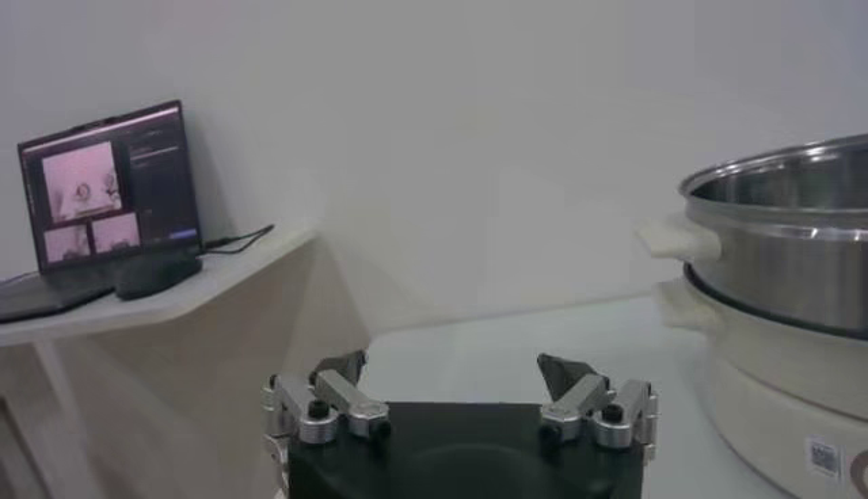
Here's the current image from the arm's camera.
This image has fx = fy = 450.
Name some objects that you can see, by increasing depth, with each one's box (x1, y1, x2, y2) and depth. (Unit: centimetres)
- stainless steel steamer pot: [639, 134, 868, 339]; 26.5 cm
- white electric cooker: [656, 278, 868, 499]; 29.5 cm
- black computer mouse: [115, 254, 202, 301]; 50.0 cm
- black laptop: [0, 102, 202, 323]; 75.1 cm

